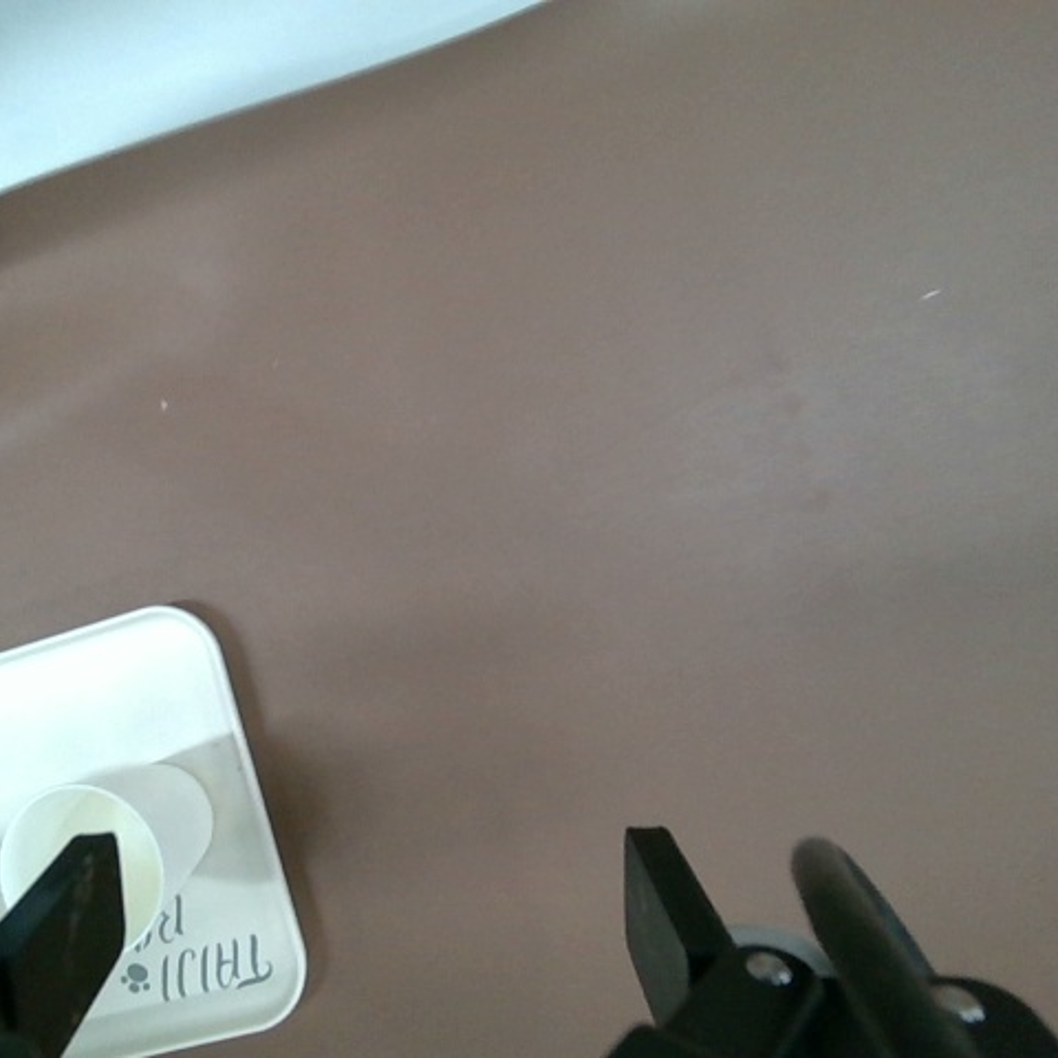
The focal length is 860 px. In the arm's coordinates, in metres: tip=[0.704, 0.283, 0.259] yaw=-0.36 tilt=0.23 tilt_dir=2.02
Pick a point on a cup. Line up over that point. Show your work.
Cup: at (155, 810)
Going straight down, the gripper lands at: (493, 674)
Gap right in the picture ≈ -0.150 m
Gap up in the picture ≈ -0.055 m
Picture right, in the arm's axes = (cos(yaw), sin(yaw)) = (cos(-0.36), sin(-0.36)) = (0.936, -0.352)
Picture up, in the arm's axes = (-sin(yaw), cos(yaw)) = (0.352, 0.936)
Move = gap right · picture right + gap up · picture up = -0.150 · (0.936, -0.352) + (-0.055) · (0.352, 0.936) = (-0.160, 0.001) m
Goal = tip + move = (0.704, 0.283) + (-0.160, 0.001) = (0.544, 0.284) m
Length of the move = √((-0.160)² + 0.001²) = 0.160 m
Lined up already (within 0.02 m)? 0.160 ≥ 0.02, so no
